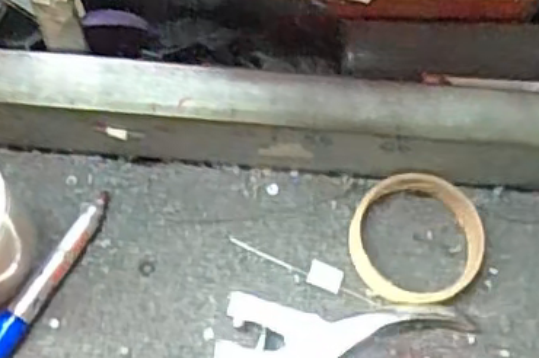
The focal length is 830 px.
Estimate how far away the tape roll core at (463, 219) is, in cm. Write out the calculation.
Endpoints: (347, 238), (485, 238)
Real size ≈ 9.1 cm
Size in the image = 485 - 347 = 138 px
Depth = focal length * real size / size in the image = 830 * 9.1 / 138 = 54.7 cm
